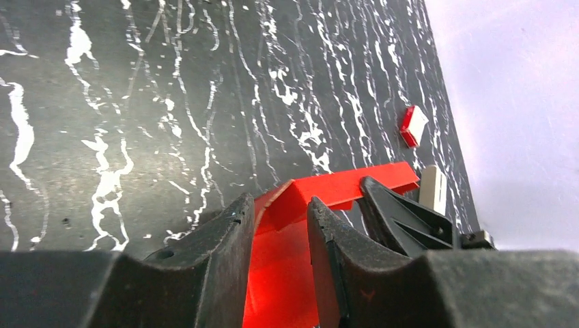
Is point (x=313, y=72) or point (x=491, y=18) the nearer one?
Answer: point (x=313, y=72)
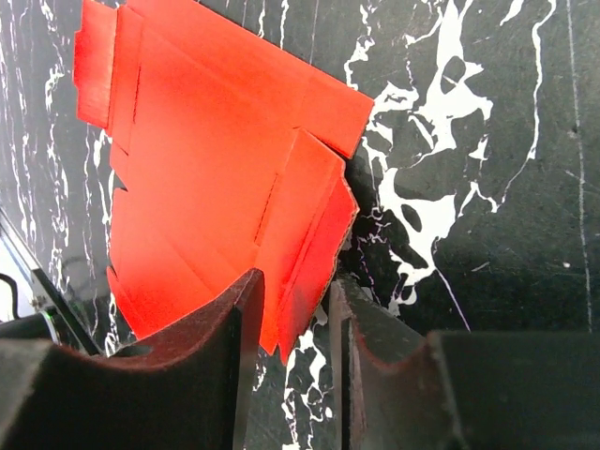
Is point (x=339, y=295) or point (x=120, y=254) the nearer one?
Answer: point (x=339, y=295)
